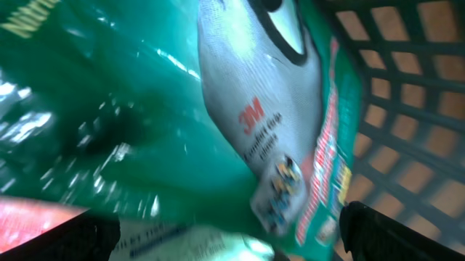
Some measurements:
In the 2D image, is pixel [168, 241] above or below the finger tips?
below

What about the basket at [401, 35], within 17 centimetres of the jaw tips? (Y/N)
Y

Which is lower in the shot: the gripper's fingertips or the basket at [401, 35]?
the gripper's fingertips

